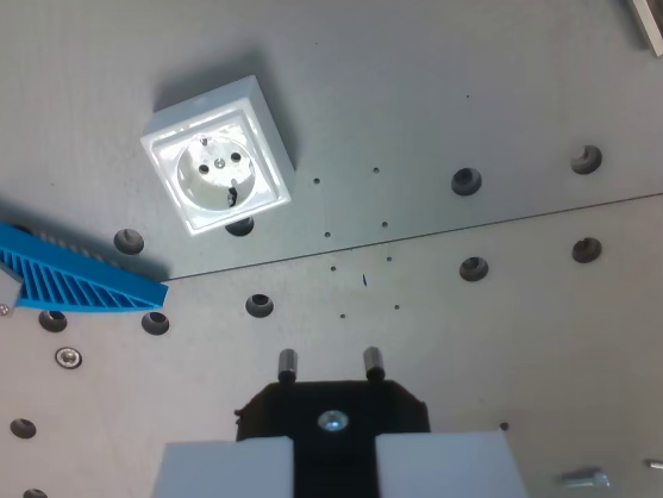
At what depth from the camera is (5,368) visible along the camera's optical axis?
49.2 cm

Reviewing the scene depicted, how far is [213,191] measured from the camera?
39.6 cm

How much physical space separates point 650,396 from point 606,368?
0.142 ft

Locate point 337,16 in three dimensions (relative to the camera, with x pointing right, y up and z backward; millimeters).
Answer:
(3, 124, -393)

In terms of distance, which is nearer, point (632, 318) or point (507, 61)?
point (507, 61)

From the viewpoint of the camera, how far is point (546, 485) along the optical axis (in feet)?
1.826

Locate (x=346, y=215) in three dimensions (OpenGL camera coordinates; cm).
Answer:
(0.9, 2.1, -44.6)

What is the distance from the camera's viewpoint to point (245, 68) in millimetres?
404

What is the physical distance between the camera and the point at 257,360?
0.494 meters

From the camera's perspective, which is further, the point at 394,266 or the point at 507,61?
the point at 394,266

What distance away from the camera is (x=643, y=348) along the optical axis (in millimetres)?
503

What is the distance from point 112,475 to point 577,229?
0.371 meters

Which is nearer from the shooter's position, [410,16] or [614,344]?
[410,16]

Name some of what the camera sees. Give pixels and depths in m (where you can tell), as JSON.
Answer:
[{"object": "black plug", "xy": [332, 410]}, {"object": "small screws", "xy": [586, 483], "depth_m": 0.552}, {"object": "grey counter", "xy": [433, 98], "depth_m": 0.416}, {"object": "blue ribbed wedge", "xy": [64, 271], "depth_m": 0.421}, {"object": "white socket", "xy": [219, 169], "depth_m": 0.395}]

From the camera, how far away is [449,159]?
0.433 meters

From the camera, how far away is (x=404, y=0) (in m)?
0.391

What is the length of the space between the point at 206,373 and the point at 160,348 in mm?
36

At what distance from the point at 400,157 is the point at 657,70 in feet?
0.489
